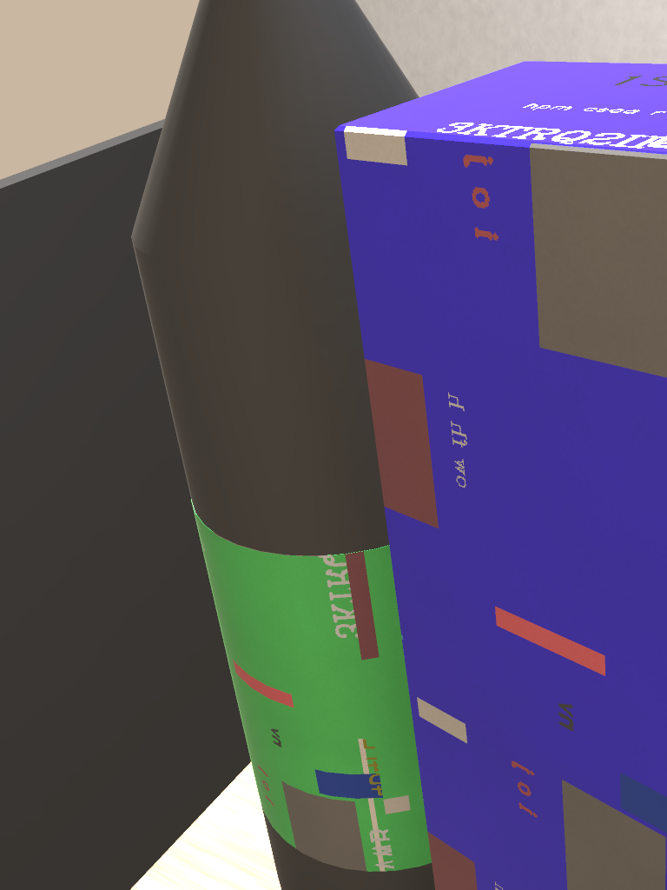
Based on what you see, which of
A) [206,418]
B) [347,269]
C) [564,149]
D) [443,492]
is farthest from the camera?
[206,418]

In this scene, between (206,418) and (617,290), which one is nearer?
(617,290)

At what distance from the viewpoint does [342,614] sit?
0.933 ft

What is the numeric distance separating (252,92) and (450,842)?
0.187 m

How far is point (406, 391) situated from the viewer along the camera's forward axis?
0.703 feet

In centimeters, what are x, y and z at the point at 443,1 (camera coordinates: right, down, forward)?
(47.6, -192.1, 473.1)

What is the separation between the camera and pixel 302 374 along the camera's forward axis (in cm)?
25.2

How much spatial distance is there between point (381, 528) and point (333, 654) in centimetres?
4.1

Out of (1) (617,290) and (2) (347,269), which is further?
(2) (347,269)

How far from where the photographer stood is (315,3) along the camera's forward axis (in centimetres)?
24.2

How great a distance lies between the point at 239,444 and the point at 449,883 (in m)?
0.128

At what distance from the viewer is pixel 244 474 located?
0.890 feet

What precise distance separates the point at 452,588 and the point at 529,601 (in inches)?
0.84

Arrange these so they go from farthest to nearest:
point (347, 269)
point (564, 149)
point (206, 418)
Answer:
point (206, 418), point (347, 269), point (564, 149)

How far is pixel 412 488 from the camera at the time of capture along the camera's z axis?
0.226 meters

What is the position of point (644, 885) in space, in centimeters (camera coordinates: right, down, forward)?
(6.4, 9.1, 22.5)

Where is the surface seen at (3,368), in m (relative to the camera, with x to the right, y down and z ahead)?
(-0.210, -0.049, 0.695)

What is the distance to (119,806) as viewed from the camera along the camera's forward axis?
858mm

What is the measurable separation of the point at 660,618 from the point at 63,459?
1.999 feet

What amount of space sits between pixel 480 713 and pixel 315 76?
5.72 inches

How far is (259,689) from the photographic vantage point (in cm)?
31.3

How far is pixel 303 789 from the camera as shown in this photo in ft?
1.057
